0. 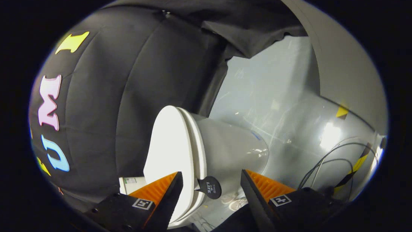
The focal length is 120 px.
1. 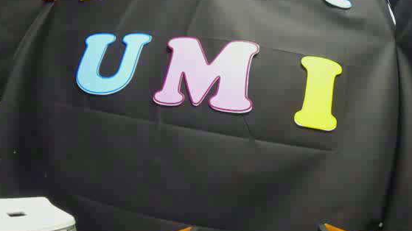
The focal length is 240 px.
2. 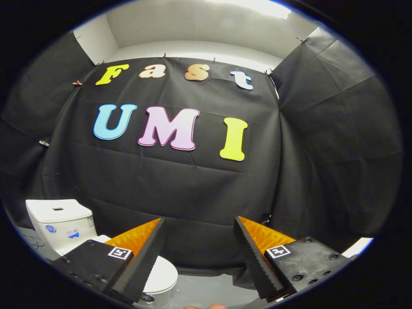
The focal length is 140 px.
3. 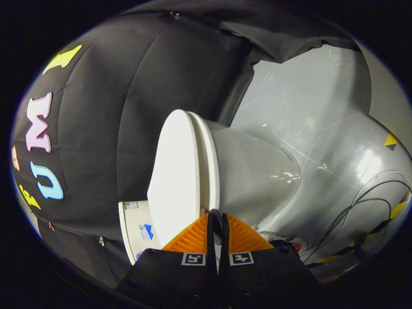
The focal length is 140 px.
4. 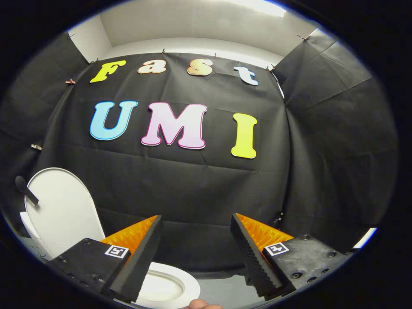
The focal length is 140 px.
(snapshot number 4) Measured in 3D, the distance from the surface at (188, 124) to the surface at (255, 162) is 0.48 metres.
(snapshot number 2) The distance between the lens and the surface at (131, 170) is 0.78 metres.
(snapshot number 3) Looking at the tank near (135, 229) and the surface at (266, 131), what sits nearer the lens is the tank near (135, 229).
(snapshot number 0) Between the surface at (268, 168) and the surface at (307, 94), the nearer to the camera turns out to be the surface at (307, 94).
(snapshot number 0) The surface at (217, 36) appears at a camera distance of 0.71 metres.
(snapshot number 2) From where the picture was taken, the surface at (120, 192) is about 0.74 metres away.
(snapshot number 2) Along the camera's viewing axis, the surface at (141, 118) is 0.87 metres out.
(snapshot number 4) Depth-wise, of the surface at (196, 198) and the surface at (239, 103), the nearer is the surface at (196, 198).
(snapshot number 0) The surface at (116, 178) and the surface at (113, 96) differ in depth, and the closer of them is the surface at (113, 96).
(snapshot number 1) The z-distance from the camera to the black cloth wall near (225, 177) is 0.79 metres.
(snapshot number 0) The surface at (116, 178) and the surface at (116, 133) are 0.50 metres apart.
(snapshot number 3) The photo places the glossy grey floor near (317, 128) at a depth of 0.35 metres.
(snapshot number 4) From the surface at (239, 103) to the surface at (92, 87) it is 1.27 metres.
